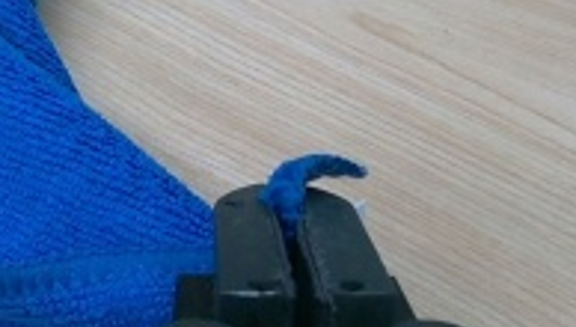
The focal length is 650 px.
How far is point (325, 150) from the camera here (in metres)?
0.179

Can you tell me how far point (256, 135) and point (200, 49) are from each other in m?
0.039

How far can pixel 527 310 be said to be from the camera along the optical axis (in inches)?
6.05

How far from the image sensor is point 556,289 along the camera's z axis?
15.8 centimetres

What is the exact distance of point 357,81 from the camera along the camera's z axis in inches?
7.75

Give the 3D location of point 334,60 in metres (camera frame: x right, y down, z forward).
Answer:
(0.014, -0.031, 0.202)

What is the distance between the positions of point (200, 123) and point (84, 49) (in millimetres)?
48

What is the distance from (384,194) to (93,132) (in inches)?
3.10

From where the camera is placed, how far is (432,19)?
0.715 ft

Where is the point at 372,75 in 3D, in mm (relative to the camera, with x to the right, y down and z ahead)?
(25, -26, 199)

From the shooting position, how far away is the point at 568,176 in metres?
0.180

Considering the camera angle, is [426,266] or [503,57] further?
[503,57]

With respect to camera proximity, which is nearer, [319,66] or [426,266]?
[426,266]

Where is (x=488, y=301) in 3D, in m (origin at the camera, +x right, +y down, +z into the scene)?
(0.046, 0.032, 0.154)

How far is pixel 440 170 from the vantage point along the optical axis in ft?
0.584

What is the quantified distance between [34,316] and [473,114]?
0.138 metres

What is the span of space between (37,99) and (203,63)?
7.0 cm

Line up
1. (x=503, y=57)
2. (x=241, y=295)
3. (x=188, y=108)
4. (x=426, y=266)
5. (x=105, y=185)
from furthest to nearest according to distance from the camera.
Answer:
(x=503, y=57)
(x=188, y=108)
(x=426, y=266)
(x=105, y=185)
(x=241, y=295)

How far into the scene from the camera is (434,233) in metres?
0.165

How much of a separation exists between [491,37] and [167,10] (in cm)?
10.4

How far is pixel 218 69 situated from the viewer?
19.5 cm

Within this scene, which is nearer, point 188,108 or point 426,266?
point 426,266

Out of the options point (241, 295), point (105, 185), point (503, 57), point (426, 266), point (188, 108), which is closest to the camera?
point (241, 295)
